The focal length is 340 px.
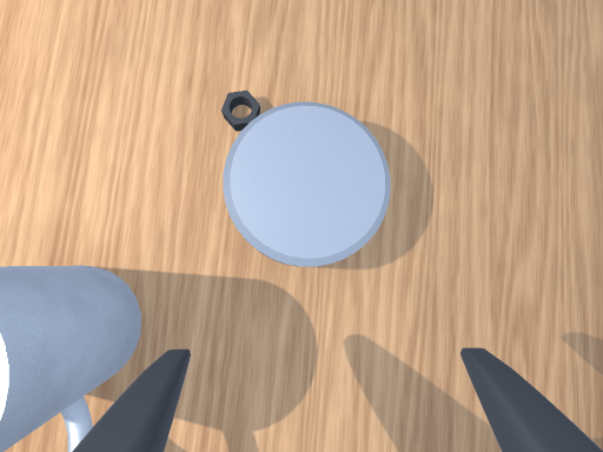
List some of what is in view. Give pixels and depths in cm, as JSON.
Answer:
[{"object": "can", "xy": [306, 184], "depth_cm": 16.7}, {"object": "mug", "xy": [60, 344], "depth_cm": 11.7}, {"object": "nut", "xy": [237, 101], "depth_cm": 20.0}]

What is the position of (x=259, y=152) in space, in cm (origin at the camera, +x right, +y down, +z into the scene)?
(-2.1, -3.6, 16.7)

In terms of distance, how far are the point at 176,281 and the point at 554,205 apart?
235 millimetres

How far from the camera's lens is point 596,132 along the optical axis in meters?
0.22

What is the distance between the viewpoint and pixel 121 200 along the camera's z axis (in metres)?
0.19

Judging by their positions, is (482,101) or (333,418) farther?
(482,101)

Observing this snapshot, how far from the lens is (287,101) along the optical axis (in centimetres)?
20.8

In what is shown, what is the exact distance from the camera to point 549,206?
214 mm

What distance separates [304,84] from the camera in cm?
21.0

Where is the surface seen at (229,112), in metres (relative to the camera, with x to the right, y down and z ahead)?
(-0.041, -0.065, 0.194)

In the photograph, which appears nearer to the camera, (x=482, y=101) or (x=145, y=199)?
(x=145, y=199)

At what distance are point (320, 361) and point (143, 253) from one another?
117mm

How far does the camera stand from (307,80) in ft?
0.69

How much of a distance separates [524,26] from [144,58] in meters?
0.25

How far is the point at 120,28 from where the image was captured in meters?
0.20

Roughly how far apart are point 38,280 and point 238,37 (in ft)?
0.56

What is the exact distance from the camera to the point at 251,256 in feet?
0.64
